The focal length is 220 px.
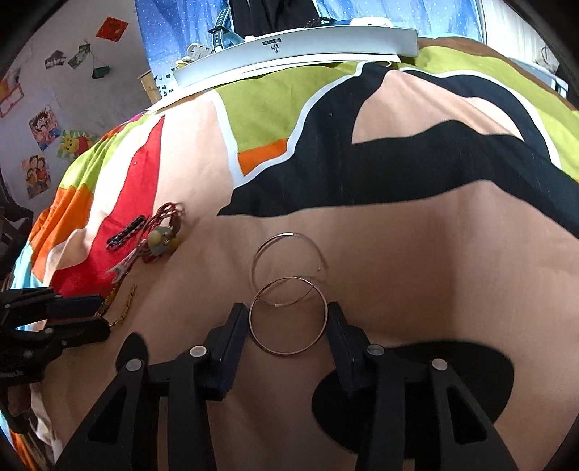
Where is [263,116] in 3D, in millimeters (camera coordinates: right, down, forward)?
(-19, -116, 164)

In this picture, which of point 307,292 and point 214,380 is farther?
point 307,292

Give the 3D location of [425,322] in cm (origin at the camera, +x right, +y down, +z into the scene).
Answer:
(6.6, 3.3, 8.7)

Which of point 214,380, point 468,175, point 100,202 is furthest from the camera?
point 100,202

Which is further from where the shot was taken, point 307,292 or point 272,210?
point 272,210

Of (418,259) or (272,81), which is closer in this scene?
(418,259)

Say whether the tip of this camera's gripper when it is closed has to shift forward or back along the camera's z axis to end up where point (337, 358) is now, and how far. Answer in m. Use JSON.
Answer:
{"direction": "back", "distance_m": 0.042}

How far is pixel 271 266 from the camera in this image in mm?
132

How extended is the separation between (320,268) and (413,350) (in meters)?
0.066

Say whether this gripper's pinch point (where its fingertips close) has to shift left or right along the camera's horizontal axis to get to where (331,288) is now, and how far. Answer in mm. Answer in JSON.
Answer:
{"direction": "right", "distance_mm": 23}

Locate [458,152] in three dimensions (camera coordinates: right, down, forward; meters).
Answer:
(0.106, -0.062, 0.096)

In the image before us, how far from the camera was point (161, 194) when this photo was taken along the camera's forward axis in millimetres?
207

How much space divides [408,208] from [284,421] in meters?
0.122

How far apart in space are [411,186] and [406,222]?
2.3cm

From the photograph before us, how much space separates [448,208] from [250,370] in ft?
0.433

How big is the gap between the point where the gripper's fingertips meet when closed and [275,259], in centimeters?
3.3

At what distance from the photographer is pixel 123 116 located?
1486 millimetres

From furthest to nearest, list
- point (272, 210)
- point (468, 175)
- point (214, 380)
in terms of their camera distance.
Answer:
1. point (272, 210)
2. point (468, 175)
3. point (214, 380)

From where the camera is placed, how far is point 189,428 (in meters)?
0.042

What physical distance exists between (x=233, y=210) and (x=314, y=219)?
64 mm

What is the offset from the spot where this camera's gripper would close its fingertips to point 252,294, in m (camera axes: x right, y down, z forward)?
(-0.020, -0.012, -0.003)

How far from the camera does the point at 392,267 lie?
0.104 m

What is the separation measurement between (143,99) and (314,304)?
8.854ft

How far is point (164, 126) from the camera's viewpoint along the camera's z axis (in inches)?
8.98

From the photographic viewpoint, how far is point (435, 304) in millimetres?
87

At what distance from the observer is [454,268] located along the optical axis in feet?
0.281

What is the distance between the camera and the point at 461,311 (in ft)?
0.254
